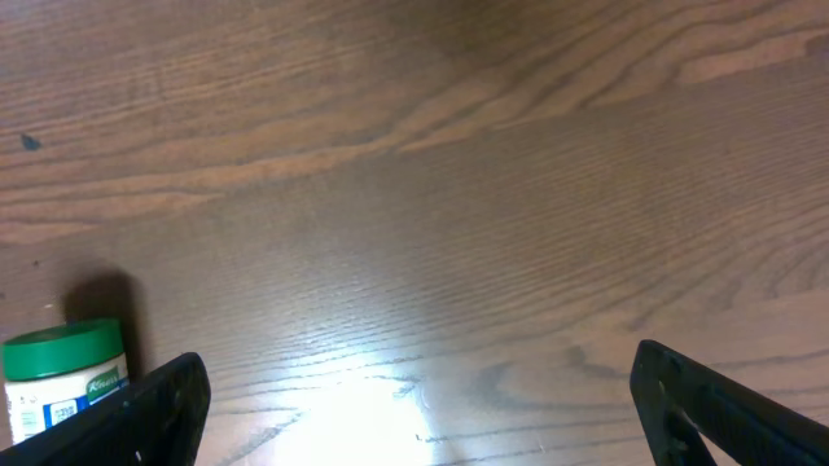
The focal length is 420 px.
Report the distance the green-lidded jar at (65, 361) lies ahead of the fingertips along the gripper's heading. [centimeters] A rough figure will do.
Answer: 14cm.
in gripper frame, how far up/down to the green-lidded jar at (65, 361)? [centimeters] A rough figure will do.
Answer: Down 12cm.
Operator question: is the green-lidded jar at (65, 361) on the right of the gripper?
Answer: No.
